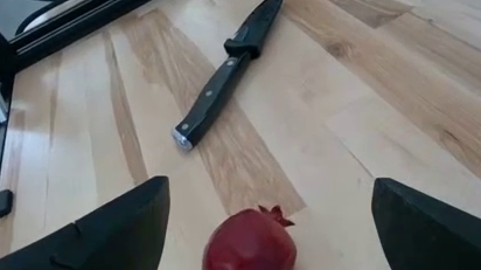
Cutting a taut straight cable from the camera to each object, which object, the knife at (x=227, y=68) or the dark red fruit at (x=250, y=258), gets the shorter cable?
the dark red fruit

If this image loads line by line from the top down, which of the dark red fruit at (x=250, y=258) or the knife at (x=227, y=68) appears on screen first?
the knife

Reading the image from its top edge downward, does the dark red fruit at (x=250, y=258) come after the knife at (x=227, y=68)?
yes

